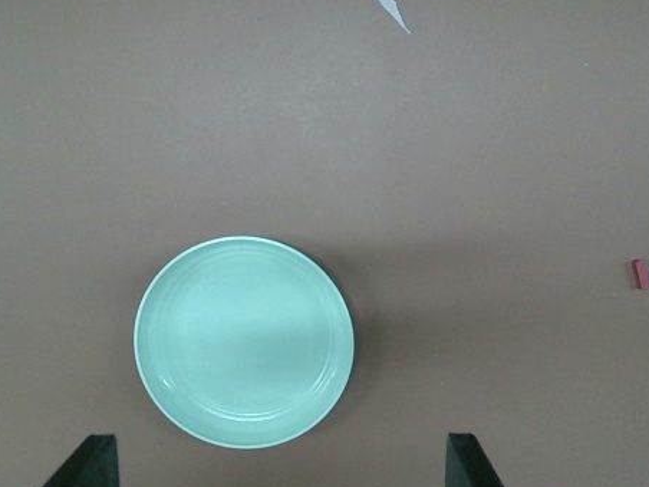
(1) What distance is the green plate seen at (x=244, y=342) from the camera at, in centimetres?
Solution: 51.8 centimetres.
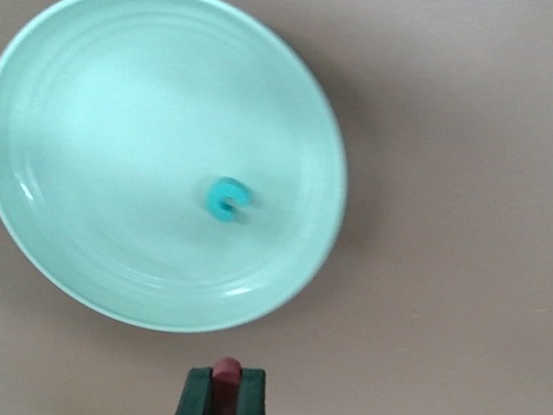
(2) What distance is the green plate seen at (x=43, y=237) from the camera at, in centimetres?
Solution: 29.9 centimetres.
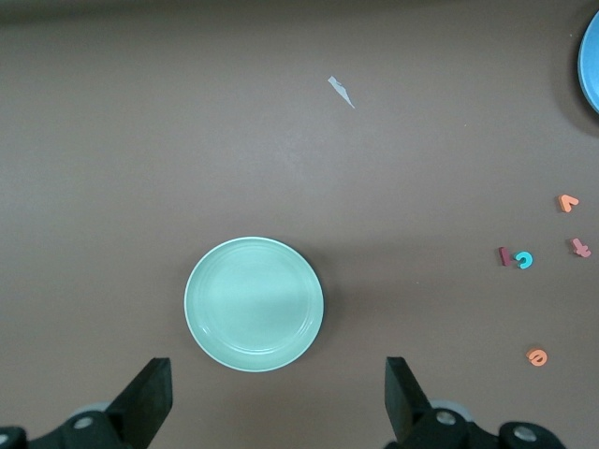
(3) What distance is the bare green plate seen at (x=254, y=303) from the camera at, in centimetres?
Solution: 53.3 centimetres.
